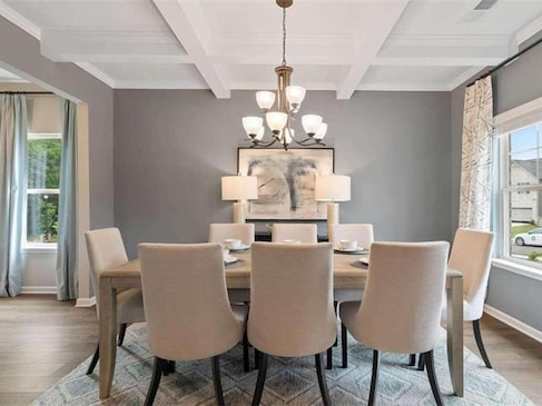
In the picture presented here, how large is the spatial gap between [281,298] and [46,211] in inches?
153

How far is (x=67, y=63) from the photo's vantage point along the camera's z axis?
10.8ft

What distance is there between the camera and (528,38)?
2602 millimetres

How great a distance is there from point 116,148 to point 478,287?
416cm

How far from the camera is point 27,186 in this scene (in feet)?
13.4

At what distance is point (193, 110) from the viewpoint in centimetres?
407

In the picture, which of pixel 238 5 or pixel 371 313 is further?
pixel 238 5

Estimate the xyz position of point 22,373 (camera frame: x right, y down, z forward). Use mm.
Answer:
(-1703, 1176, 2280)

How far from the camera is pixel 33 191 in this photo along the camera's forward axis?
412cm

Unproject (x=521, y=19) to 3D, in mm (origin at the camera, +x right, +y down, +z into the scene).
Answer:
(2075, -1520, 2434)

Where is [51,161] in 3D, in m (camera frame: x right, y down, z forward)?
(-2.74, -0.52, 4.13)

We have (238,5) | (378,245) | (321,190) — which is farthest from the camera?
(321,190)

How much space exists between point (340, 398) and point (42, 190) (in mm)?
4198

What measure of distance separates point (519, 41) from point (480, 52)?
35 centimetres

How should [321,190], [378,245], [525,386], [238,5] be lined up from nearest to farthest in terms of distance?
[378,245] < [525,386] < [238,5] < [321,190]

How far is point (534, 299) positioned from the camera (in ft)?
8.31

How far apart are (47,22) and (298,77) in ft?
7.87

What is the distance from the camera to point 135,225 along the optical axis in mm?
4112

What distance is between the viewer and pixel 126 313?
2088 millimetres

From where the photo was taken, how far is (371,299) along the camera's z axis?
1.67 m

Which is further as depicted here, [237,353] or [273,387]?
[237,353]

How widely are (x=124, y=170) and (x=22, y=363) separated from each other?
2.32 m

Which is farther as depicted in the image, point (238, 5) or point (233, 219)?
point (233, 219)
